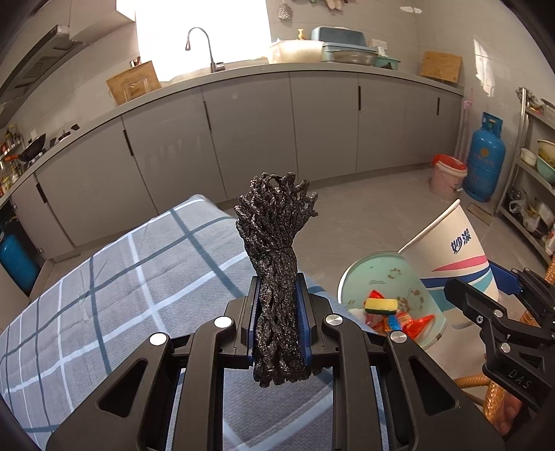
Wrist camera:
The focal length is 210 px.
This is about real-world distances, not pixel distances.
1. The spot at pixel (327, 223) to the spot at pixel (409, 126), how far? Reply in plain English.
The straight-line distance between the spot at pixel (327, 223) and the spot at pixel (409, 126) is 37.7 in.
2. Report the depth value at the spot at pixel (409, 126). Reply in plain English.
Seen from the camera, the spot at pixel (409, 126) lies at a depth of 45.5 in.
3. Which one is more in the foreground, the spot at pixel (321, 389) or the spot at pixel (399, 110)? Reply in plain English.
Of the spot at pixel (321, 389) and the spot at pixel (399, 110), nearest the camera position is the spot at pixel (321, 389).
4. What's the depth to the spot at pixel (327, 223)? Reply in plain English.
The distance between the lens and the spot at pixel (327, 223) is 42.8 in.
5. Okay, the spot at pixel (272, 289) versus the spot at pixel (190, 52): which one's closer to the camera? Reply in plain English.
Out of the spot at pixel (272, 289) and the spot at pixel (190, 52), closest to the camera is the spot at pixel (272, 289).
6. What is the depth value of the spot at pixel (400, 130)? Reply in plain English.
The spot at pixel (400, 130) appears at a camera distance of 45.9 in.
